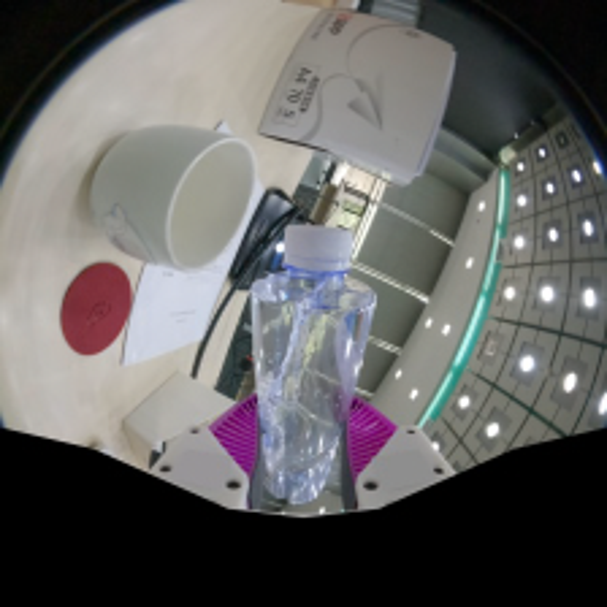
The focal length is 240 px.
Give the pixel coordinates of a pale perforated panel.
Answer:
(529, 258)

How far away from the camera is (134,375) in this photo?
232mm

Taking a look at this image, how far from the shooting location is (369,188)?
4361mm

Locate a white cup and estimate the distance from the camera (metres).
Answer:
(174, 191), 0.080 metres

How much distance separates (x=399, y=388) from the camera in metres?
4.157

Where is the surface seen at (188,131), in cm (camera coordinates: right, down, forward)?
(-6.3, -9.2, 9.0)

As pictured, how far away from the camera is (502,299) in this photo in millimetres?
2228

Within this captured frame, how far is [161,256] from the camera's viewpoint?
0.332 ft

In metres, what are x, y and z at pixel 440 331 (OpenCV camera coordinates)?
(2.348, 0.515, 3.611)

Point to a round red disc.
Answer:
(96, 304)

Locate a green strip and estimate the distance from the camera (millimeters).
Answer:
(491, 294), 2540 millimeters

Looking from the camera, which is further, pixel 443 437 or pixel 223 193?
pixel 443 437

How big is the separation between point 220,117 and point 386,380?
560.7 cm

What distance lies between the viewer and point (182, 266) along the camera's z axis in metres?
0.115

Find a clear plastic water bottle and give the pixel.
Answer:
(315, 380)

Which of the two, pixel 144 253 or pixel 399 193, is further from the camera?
pixel 399 193

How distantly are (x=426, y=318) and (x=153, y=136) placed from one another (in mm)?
5062

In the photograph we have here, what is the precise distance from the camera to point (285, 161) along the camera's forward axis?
409mm

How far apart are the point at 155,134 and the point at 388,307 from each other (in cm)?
520.0

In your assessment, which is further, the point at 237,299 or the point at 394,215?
the point at 394,215

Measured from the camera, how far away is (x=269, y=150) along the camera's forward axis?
32.6 centimetres

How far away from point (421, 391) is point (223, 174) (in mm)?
4022
